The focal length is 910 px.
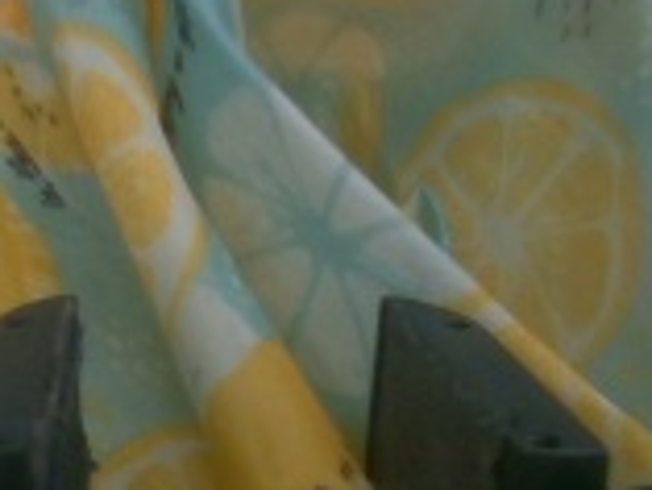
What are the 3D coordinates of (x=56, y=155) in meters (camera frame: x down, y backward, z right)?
(-0.013, -0.125, -0.038)

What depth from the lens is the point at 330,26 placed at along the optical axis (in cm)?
16.3

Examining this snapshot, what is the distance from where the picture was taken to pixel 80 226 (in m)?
0.122

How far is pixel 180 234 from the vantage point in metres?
0.097

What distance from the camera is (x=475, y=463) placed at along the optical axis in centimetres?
7.7

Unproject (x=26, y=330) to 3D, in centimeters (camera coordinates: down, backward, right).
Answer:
(0.9, -9.0, -3.1)

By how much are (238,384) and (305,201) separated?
0.092ft

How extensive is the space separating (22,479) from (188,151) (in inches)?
2.31

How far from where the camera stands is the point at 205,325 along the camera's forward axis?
94mm

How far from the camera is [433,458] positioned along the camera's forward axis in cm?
8.5

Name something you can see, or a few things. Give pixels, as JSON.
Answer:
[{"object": "cloth", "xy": [512, 184]}]

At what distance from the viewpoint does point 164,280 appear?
0.313 feet

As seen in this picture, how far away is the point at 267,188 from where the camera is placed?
11.2cm
